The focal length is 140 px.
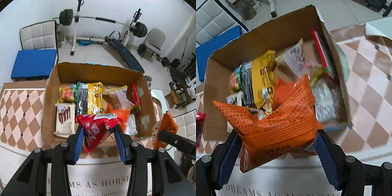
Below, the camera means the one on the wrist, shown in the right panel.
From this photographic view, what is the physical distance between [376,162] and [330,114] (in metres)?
0.15

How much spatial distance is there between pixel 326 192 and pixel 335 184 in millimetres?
259

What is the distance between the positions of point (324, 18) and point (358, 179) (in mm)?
1453

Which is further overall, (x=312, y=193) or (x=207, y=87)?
(x=207, y=87)

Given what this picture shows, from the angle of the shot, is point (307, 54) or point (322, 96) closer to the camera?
point (322, 96)

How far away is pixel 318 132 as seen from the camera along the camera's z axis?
10.7cm

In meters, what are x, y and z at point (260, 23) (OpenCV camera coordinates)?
(-0.408, -0.944, 1.542)

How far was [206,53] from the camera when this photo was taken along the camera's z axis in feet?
2.80

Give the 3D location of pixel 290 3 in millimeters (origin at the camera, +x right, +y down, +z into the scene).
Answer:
(-14, -1170, 1447)

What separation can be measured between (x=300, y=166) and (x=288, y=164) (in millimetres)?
31

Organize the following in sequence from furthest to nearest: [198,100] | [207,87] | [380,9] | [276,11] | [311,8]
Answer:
[276,11], [380,9], [198,100], [207,87], [311,8]

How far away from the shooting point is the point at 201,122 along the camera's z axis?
16.0cm

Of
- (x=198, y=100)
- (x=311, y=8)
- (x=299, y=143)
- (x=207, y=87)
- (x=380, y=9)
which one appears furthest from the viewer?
(x=380, y=9)

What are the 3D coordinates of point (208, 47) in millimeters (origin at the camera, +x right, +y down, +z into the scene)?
(-627, -379, 849)

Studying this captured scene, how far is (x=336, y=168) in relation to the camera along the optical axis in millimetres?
72

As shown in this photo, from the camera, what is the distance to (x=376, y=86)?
0.904 ft

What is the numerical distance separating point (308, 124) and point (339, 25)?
1316 millimetres

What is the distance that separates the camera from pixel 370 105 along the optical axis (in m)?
0.27

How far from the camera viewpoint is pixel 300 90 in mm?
109

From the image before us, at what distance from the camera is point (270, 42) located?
1.152 feet

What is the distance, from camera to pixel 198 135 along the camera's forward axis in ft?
0.50

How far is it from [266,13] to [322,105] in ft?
5.67
